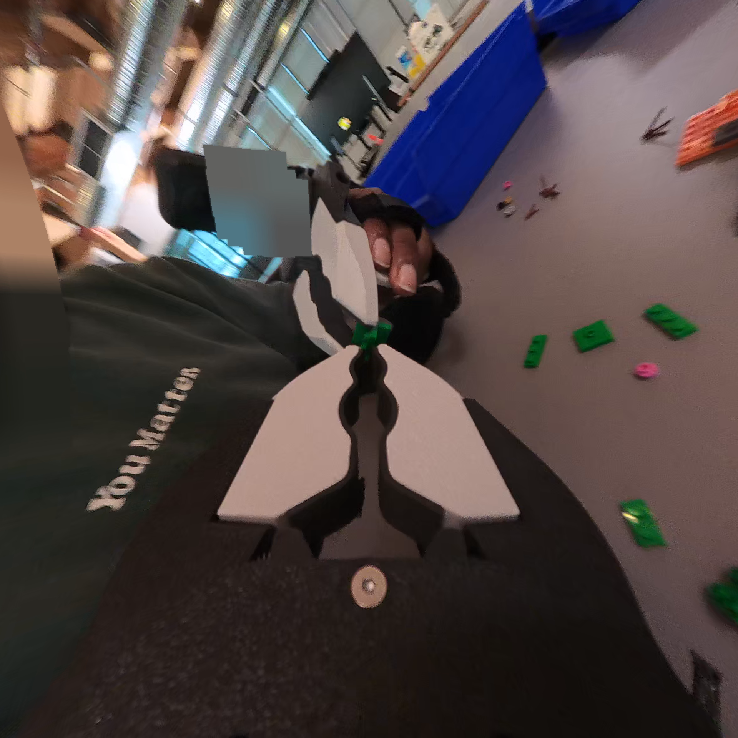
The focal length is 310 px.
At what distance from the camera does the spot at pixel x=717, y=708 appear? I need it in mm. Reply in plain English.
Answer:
Along the camera's viewing axis, the spot at pixel x=717, y=708 is 89 mm out.
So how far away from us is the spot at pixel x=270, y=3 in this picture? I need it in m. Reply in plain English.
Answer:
The distance from the camera to the spot at pixel x=270, y=3 is 3.999 m.
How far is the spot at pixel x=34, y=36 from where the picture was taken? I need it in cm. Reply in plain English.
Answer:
The distance from the camera to the spot at pixel x=34, y=36 is 237.0 cm.
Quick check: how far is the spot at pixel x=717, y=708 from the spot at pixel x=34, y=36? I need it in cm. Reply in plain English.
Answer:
The Euclidean distance from the spot at pixel x=717, y=708 to the spot at pixel x=34, y=36 measures 438.7 cm.
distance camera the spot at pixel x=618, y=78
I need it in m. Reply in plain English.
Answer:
From where the picture was taken, the spot at pixel x=618, y=78 is about 0.326 m away.
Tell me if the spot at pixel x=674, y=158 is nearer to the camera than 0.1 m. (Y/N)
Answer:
N
